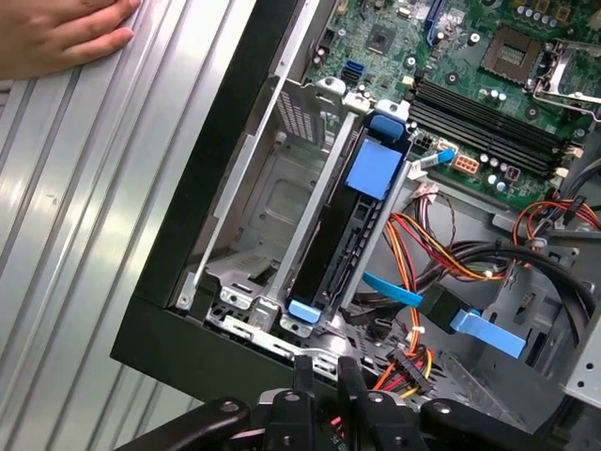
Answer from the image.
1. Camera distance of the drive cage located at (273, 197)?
Around 35.1 centimeters.
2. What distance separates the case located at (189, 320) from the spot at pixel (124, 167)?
Around 24.1 centimeters.
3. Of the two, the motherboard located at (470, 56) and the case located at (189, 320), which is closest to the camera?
The case.
